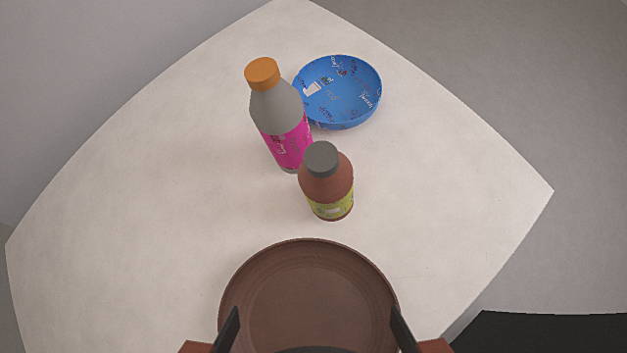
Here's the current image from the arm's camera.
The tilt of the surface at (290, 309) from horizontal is 0°.
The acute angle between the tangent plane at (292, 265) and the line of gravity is 69°.
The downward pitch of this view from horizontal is 66°.
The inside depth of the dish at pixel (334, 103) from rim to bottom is 0.031 m.
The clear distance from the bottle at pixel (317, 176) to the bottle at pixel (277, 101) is 0.025 m.
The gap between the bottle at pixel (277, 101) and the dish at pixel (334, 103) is 0.015 m.
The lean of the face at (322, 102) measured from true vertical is 90°.
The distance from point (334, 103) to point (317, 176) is 0.190 m.
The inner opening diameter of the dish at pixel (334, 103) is 0.122 m.
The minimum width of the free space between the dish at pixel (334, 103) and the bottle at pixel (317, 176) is 0.061 m.
